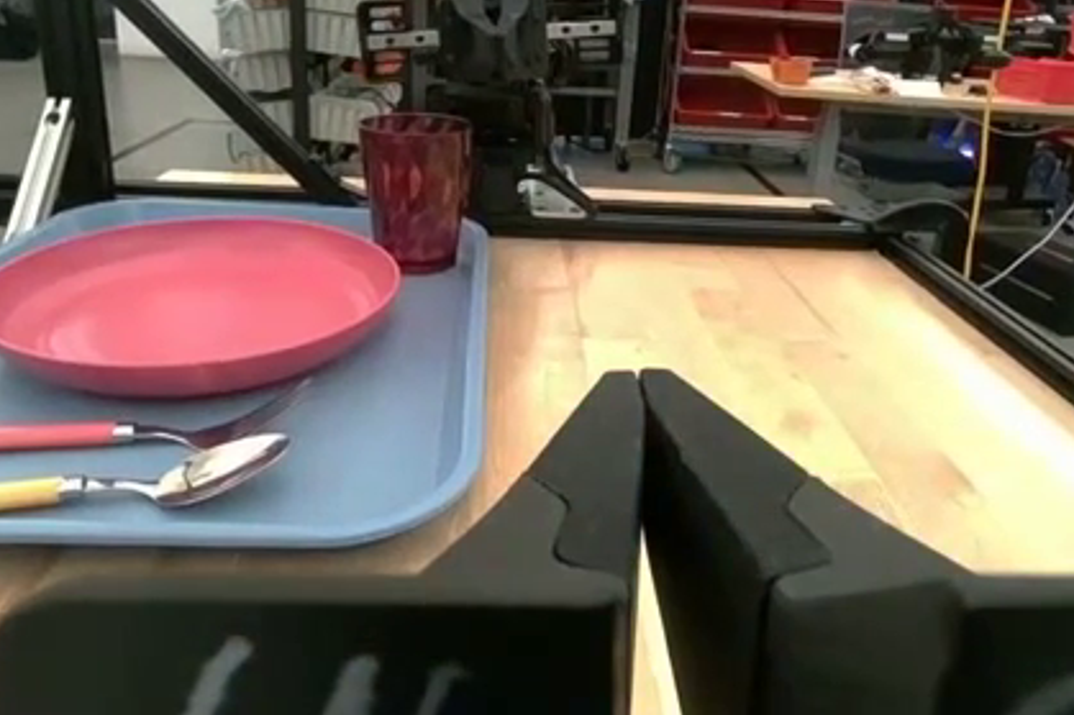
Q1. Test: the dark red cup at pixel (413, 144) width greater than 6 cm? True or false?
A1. true

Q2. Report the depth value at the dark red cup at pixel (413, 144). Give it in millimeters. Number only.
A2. 601

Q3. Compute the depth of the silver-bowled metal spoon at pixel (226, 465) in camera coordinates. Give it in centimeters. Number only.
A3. 36.4

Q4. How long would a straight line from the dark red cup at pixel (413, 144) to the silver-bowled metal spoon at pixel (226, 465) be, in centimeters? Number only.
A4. 29.7

